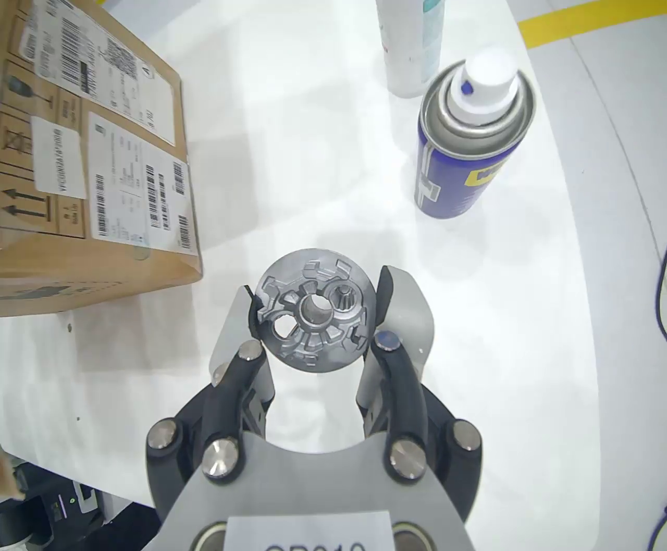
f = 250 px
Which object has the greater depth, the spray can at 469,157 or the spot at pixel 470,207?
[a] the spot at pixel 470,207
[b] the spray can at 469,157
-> [a]
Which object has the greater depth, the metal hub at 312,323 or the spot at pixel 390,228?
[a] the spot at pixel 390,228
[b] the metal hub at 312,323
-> [a]
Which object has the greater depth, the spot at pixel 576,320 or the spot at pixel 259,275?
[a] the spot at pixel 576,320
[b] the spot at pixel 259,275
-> [b]
